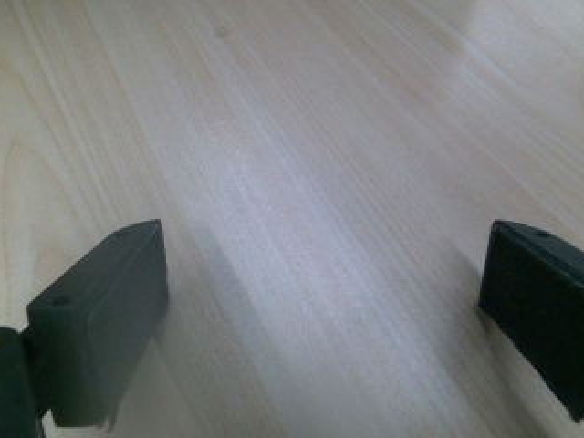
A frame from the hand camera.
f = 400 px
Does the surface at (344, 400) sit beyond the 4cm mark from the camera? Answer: Yes
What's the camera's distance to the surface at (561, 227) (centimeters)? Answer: 11.1cm from the camera.
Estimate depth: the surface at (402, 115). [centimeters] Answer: About 13.1cm from the camera.
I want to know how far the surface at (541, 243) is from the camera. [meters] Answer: It's 0.074m away.
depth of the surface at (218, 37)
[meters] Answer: Close to 0.150m.
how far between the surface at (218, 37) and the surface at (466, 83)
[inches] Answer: I'd say 3.6in.
